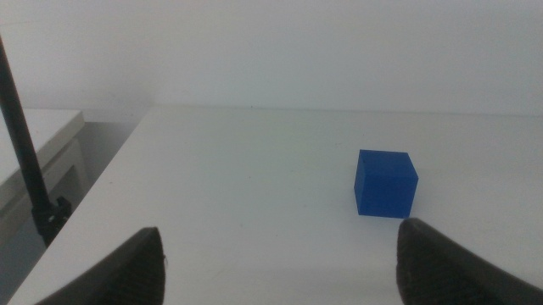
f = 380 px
Coming at the blue cube near x=386, y=184 from the side nearest the gripper: is that from the left or right in the image?
left
If the blue cube near x=386, y=184 is pushed straight away from the thin black rod near x=30, y=170, which way does the blue cube near x=386, y=184 slide in the image, left or right?
right
To centre the thin black rod near x=30, y=170 in the shot, which way should the camera pan, left or right?
left
